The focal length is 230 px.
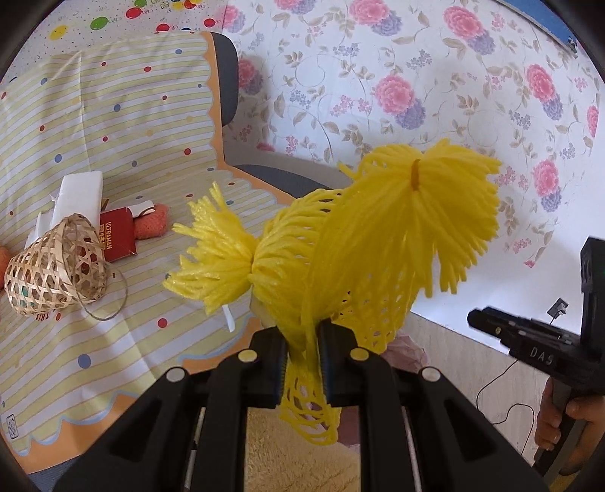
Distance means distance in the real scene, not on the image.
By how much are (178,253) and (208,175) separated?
0.253m

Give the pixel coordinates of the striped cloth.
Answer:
(114, 133)

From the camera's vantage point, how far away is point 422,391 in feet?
0.191

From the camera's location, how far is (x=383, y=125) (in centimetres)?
52.7

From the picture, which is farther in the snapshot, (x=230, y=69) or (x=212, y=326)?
(x=230, y=69)

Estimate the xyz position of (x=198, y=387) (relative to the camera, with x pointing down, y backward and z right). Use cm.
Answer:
(4.6, -6.6, -3.6)

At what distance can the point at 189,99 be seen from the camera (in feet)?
1.164

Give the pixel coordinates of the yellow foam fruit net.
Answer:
[340, 257]

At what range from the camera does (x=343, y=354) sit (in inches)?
3.15

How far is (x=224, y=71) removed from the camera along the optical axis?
37.5cm

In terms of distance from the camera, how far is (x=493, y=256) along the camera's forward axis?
1.809ft

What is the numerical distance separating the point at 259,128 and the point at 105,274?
680 mm

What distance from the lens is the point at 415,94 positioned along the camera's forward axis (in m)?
0.436

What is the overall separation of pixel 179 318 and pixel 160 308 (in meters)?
0.023

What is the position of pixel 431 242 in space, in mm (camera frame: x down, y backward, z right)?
(-6, -97, 61)

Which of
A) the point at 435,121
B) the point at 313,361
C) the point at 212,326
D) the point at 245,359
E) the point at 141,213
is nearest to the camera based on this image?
the point at 245,359

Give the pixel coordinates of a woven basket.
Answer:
[57,273]

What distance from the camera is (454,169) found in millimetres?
84

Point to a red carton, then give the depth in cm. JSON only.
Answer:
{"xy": [117, 237], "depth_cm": 22.3}

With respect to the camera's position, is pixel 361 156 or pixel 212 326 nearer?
pixel 212 326

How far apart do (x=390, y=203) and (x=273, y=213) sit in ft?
0.865
